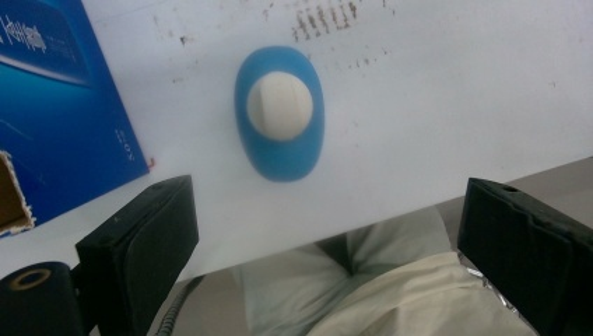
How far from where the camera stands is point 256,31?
31.8 cm

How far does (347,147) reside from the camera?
1.141ft

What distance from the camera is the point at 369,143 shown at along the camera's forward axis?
0.349m

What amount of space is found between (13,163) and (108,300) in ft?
0.572

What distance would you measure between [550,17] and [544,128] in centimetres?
12.2

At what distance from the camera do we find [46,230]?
342 mm

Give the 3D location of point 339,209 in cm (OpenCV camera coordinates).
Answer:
(5.0, 4.8, 36.1)

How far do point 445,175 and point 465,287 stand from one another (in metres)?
0.273

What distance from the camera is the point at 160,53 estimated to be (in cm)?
31.6

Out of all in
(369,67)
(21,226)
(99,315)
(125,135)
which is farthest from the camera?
(369,67)

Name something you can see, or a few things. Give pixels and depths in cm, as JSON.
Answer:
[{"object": "bottle", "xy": [280, 158], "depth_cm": 17.5}]

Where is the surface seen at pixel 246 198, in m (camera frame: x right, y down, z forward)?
(-0.058, 0.034, 0.351)

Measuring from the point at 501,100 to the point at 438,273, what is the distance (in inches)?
11.62

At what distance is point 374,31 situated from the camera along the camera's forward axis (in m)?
0.326

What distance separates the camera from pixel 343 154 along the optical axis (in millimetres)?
349

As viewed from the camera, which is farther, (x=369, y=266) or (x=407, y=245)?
(x=369, y=266)

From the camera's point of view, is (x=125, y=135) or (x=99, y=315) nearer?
(x=99, y=315)

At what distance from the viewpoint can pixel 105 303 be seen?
0.062 meters
